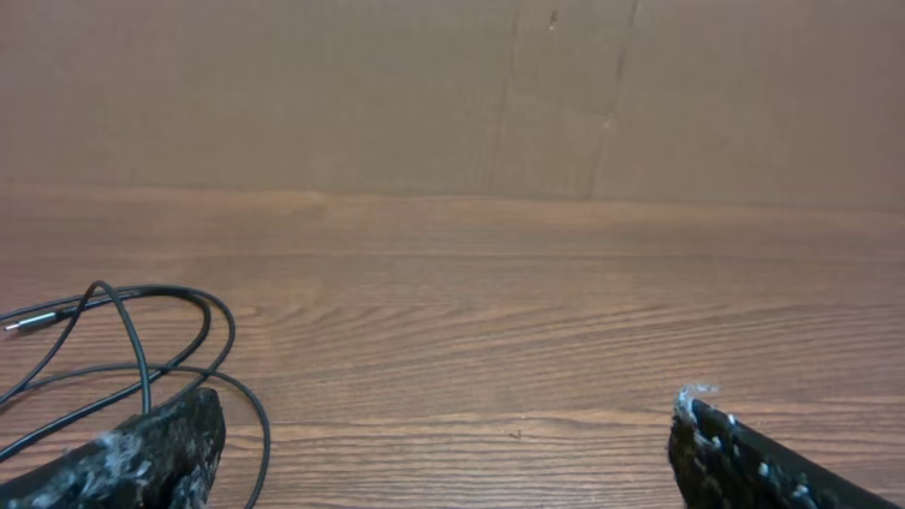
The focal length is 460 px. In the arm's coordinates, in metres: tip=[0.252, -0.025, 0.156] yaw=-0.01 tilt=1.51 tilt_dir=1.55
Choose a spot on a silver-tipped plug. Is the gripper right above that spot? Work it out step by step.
Silver-tipped plug: at (28, 324)
Where the gripper would land: below the picture
Error right in the picture ≈ -0.294 m
Error up in the picture ≈ 0.195 m
Picture right, in the arm's axes = (cos(yaw), sin(yaw)) = (cos(-0.01), sin(-0.01)) = (1.000, -0.010)
Picture up, in the arm's axes = (-sin(yaw), cos(yaw)) = (0.010, 1.000)
Move = error right × picture right + error up × picture up = -0.294 × (1.000, -0.010) + 0.195 × (0.010, 1.000) = (-0.292, 0.198) m
Target = tip + move = (0.252, -0.025) + (-0.292, 0.198) = (-0.040, 0.173) m
Distance to move = √((-0.292)² + 0.198²) = 0.353 m
Lined up (within 0.02 m)? 0.353 ≥ 0.02, so no
